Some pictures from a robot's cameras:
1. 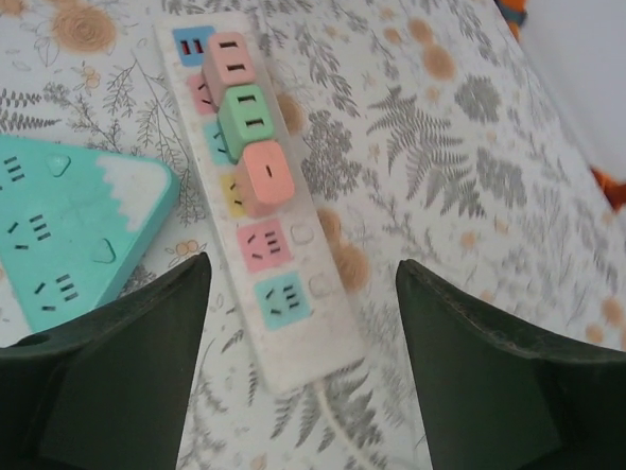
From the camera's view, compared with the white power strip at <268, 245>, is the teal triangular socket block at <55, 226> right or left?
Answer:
left
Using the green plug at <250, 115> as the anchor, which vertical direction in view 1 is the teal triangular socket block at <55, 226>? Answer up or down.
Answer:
down
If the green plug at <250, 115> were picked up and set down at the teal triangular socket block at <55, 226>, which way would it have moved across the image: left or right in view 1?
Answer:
left
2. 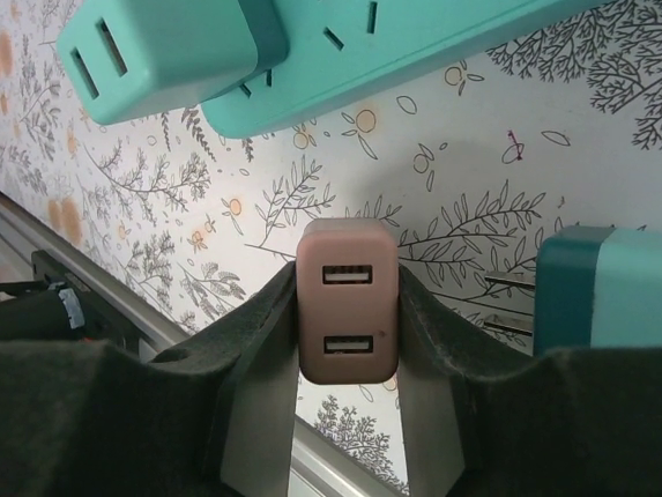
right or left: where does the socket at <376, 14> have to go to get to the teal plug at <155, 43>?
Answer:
left
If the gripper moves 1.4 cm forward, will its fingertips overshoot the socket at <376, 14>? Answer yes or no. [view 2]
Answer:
no
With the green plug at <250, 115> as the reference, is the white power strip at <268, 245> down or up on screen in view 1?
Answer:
down
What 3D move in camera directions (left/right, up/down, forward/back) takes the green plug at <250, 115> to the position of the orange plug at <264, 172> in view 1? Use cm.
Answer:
1.0 to the right / 3.9 down / 0.4 back
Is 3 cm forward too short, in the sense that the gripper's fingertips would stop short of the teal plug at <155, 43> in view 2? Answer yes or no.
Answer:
no
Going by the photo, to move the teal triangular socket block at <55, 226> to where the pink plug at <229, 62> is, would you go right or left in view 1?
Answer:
right
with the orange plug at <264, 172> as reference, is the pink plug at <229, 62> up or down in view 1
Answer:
up
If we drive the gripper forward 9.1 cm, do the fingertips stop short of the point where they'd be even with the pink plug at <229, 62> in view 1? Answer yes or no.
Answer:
yes
